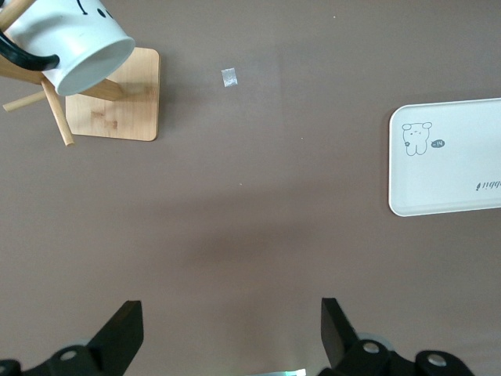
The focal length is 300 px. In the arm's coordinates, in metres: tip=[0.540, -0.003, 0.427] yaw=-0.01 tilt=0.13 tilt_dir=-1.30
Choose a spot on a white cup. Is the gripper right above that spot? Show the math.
White cup: pixel (77, 30)
Going straight down, the gripper lands at: (239, 175)
Offset right in the picture ≈ -0.137 m
Offset up in the picture ≈ 0.182 m
Picture right, in the arm's axes = (cos(yaw), sin(yaw)) = (cos(-0.01), sin(-0.01)) = (1.000, -0.010)
Picture up, in the arm's axes = (-sin(yaw), cos(yaw)) = (0.010, 1.000)
Move = offset right * picture right + offset up * picture up = -0.137 * (1.000, -0.010) + 0.182 * (0.010, 1.000) = (-0.135, 0.183) m
Target = tip + move = (0.540, -0.003) + (-0.135, 0.183) = (0.405, 0.180) m
Length of the move = sqrt((-0.135)^2 + 0.183^2) = 0.227 m
Lined up (within 0.02 m)? 0.227 >= 0.02, so no
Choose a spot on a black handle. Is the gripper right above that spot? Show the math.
Black handle: pixel (23, 59)
Going straight down, the gripper lands at: (239, 175)
Offset right in the picture ≈ -0.173 m
Offset up in the picture ≈ 0.154 m
Picture right, in the arm's axes = (cos(yaw), sin(yaw)) = (cos(-0.01), sin(-0.01)) = (1.000, -0.010)
Picture up, in the arm's axes = (-sin(yaw), cos(yaw)) = (0.010, 1.000)
Move = offset right * picture right + offset up * picture up = -0.173 * (1.000, -0.010) + 0.154 * (0.010, 1.000) = (-0.171, 0.156) m
Target = tip + move = (0.540, -0.003) + (-0.171, 0.156) = (0.369, 0.153) m
Length of the move = sqrt((-0.171)^2 + 0.156^2) = 0.231 m
Lined up (within 0.02 m)? 0.231 >= 0.02, so no
